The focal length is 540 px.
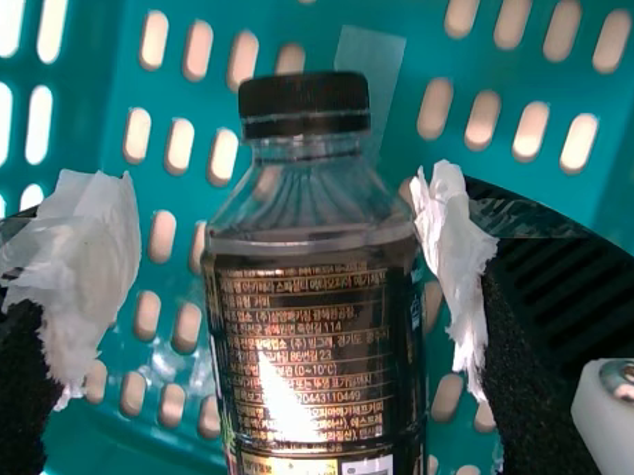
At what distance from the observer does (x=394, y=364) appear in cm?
13.7

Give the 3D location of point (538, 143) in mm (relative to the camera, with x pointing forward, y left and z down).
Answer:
(196, -82, -35)

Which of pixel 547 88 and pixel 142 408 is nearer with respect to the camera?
pixel 547 88

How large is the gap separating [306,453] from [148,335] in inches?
4.47

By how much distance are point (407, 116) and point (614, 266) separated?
11.6 centimetres

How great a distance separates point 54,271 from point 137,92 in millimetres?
123

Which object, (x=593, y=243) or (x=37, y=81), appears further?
(x=37, y=81)

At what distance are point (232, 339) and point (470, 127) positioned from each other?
11.7cm

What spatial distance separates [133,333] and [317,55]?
0.137 meters

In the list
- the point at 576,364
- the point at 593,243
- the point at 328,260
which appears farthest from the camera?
the point at 328,260

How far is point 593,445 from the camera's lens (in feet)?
0.219

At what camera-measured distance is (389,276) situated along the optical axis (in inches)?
5.21

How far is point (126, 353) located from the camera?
232 mm

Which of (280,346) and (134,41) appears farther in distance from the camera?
(134,41)

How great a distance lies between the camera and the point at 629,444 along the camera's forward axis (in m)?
0.063

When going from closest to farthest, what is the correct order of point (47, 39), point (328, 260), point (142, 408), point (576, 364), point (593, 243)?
1. point (576, 364)
2. point (593, 243)
3. point (328, 260)
4. point (47, 39)
5. point (142, 408)

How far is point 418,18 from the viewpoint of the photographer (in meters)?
0.185

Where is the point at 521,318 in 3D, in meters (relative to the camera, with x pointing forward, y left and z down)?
(0.085, -0.032, 0.013)

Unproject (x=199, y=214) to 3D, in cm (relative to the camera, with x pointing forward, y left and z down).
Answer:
(21.0, 4.6, -0.9)

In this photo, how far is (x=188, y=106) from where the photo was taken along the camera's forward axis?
19.9 centimetres

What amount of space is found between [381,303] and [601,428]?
0.069m

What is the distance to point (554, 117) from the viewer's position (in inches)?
7.61

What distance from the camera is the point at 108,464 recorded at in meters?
0.229
